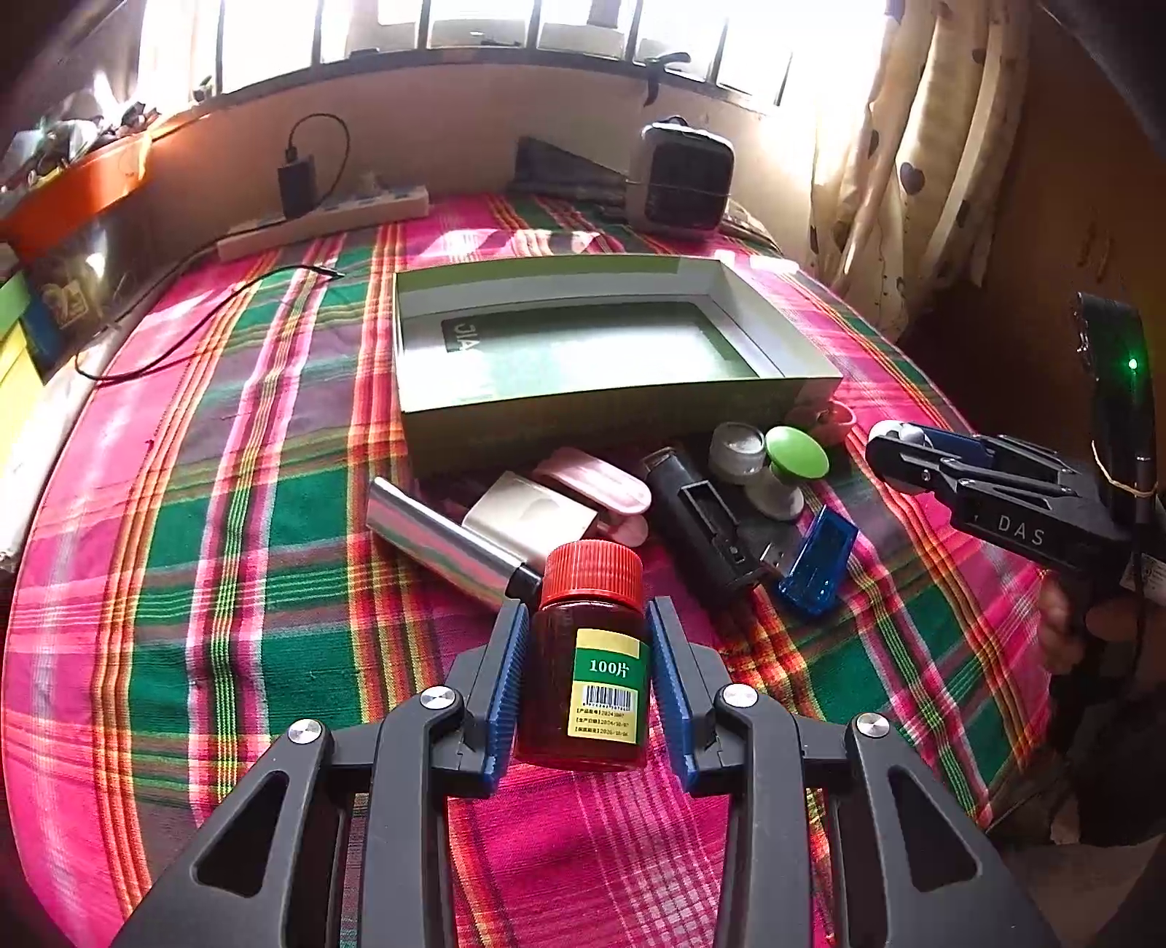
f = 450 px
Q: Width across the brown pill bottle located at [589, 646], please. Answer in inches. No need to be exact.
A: Something like 1 in.
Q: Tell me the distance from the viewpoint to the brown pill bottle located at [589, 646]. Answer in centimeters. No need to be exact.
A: That's 10 cm.
